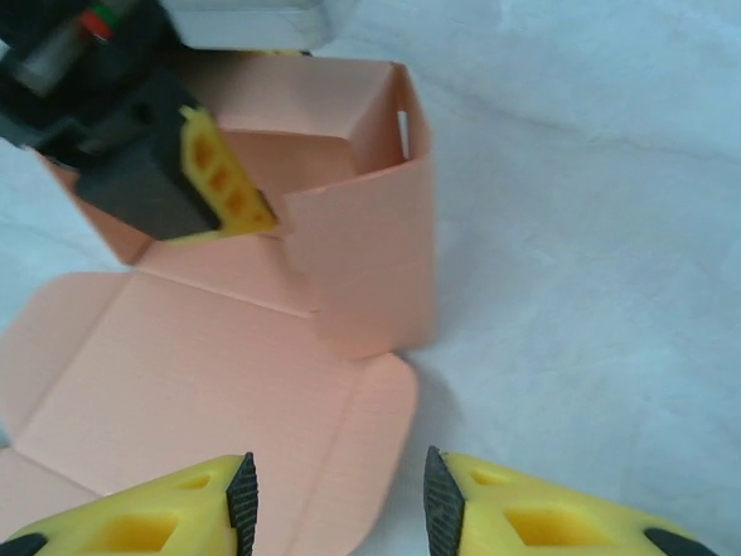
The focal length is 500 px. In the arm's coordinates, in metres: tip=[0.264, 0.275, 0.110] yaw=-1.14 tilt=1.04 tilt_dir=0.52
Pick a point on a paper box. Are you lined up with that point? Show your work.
Paper box: at (235, 346)
Spot straight below the gripper: (385, 541)
Gap right in the picture ≈ -0.064 m
Gap up in the picture ≈ 0.083 m
Picture right, in the arm's axes = (cos(yaw), sin(yaw)) = (cos(-1.14), sin(-1.14)) = (0.418, -0.909)
Picture up, in the arm's axes = (-sin(yaw), cos(yaw)) = (0.909, 0.418)
Move = gap right × picture right + gap up × picture up = -0.064 × (0.418, -0.909) + 0.083 × (0.909, 0.418) = (0.049, 0.093) m
New position = tip + move = (0.264, 0.275) + (0.049, 0.093) = (0.313, 0.368) m
Length of the move = √(0.049² + 0.093²) = 0.105 m
Lined up (within 0.02 m)? 0.105 ≥ 0.02, so no
